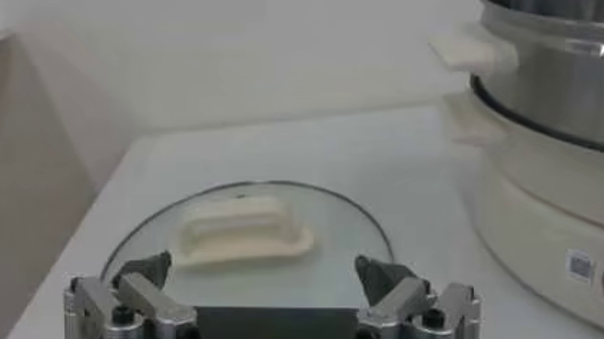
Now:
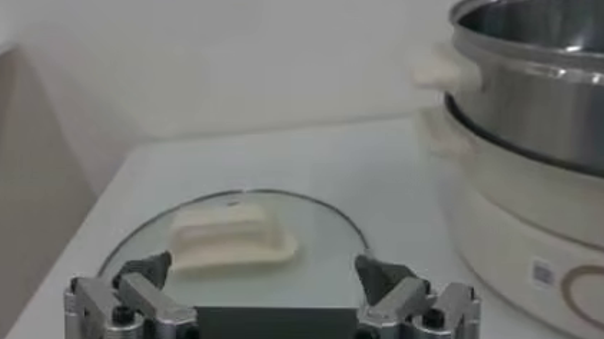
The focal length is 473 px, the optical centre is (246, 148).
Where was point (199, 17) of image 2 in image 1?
[203, 4]
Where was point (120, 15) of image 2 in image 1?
[122, 1]
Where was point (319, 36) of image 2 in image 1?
[328, 23]
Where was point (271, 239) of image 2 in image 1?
[286, 232]
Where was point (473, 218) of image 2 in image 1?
[500, 208]
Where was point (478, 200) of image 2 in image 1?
[508, 190]
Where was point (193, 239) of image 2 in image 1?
[205, 233]
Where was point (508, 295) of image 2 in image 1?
[539, 289]
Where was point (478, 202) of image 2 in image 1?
[508, 192]
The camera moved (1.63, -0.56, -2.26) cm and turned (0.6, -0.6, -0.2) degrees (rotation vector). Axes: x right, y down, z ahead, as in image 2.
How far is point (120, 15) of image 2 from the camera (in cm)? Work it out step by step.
Same point in image 1: (122, 1)
Lens distortion: small
Without the rotation = (122, 1) rotated by (-0.6, 0.6, 0.2) degrees = (128, 6)
Parallax in y = 6 - 15 = -9 px, too small to triangulate
Depth ~ 72.3 cm
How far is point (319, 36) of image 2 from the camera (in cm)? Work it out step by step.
Same point in image 1: (328, 23)
Lens distortion: small
Without the rotation = (328, 23) rotated by (-0.6, 0.6, 0.2) degrees = (333, 28)
Parallax in x = 333 - 319 = 14 px
Pixels from centre = 333 - 246 = 87 px
Depth = (focal length * move right - pixels from centre * move ahead) / parallax = (473 * 1.63 - 87 * (-2.26)) / 14 = (770.99 - (-196.62)) / 14 = 967.61 / 14 = 69.1 cm
